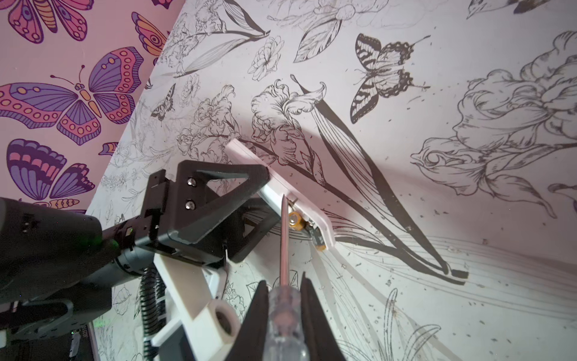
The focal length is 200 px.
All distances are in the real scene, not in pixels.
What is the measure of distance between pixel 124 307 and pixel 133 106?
0.467 metres

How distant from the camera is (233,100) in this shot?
1.022 feet

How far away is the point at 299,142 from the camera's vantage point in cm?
23.3

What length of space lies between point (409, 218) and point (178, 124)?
1.261 ft

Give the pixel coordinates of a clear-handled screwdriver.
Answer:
(285, 244)

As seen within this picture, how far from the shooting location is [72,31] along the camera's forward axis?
1.408 feet

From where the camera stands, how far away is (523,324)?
0.122 meters

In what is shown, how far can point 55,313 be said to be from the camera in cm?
18.5

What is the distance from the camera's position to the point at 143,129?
0.451 m

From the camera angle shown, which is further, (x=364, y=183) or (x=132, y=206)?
(x=132, y=206)

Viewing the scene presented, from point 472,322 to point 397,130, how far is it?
0.456ft

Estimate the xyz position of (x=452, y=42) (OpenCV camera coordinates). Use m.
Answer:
(0.145, -0.107, 0.175)

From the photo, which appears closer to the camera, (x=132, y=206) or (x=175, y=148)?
(x=175, y=148)

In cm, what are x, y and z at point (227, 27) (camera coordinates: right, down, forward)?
(-9.9, -24.8, 36.4)

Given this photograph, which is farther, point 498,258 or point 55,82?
point 55,82

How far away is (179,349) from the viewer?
13.3 cm

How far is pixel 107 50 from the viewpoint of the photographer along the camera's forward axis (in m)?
0.477

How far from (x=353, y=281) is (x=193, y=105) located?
1.177 ft
